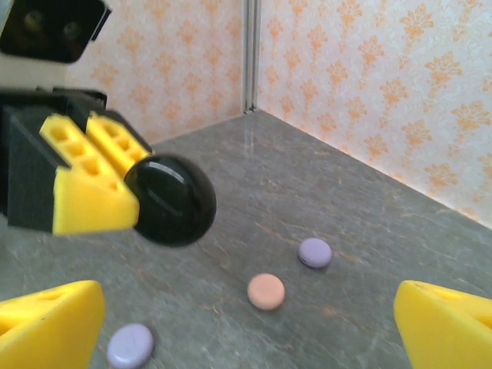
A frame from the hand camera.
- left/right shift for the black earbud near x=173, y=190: 0.036m left
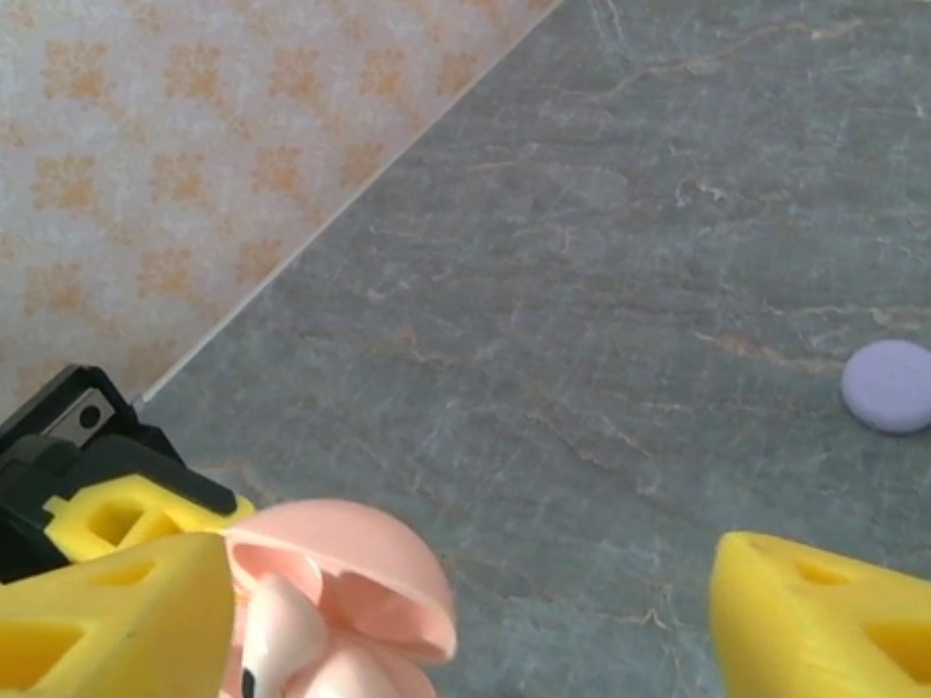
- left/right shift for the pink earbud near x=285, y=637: 0.030m left
